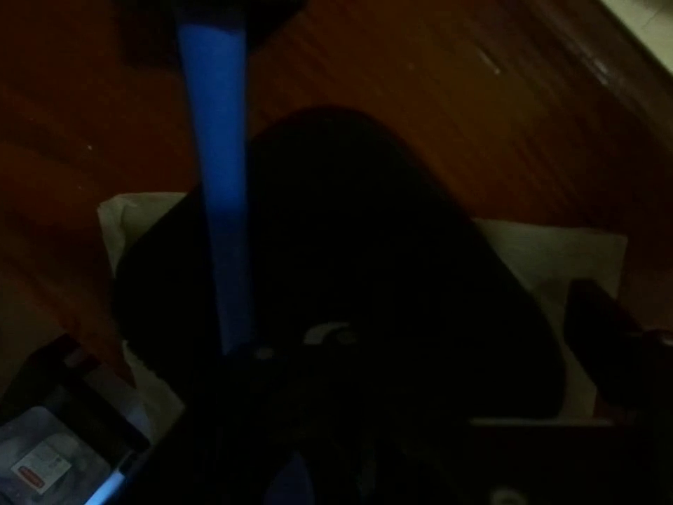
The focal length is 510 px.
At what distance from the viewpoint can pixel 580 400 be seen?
0.186m

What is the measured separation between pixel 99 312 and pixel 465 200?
182mm

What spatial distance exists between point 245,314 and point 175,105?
84 millimetres

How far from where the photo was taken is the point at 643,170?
0.152 meters

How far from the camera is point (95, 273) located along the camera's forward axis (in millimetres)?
246

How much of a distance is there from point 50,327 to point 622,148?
80.71 inches

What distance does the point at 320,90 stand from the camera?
17.8cm

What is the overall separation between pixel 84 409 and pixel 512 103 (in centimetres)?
143.2

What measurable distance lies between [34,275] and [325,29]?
18.8 cm

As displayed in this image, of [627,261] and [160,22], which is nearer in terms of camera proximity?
[627,261]

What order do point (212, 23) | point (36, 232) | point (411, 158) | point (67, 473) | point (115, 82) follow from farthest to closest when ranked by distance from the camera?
point (67, 473), point (36, 232), point (115, 82), point (411, 158), point (212, 23)

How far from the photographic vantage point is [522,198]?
0.168 m

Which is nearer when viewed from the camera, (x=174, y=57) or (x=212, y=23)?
(x=212, y=23)

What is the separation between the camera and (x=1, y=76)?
0.222 metres

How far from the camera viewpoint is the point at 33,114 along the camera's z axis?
0.224 meters

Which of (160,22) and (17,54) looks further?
(17,54)

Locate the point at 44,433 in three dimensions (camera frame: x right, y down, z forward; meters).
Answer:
(-0.717, 0.447, 1.332)

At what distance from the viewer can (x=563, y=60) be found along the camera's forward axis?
149 millimetres

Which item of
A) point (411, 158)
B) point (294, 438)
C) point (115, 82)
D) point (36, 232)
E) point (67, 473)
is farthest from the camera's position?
point (67, 473)

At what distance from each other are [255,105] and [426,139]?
63 millimetres

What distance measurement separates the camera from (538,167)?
162 mm

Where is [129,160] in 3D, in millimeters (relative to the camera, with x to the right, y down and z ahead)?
(-83, -37, 216)

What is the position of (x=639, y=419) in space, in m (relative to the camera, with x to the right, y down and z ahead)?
(0.053, 0.029, 0.085)
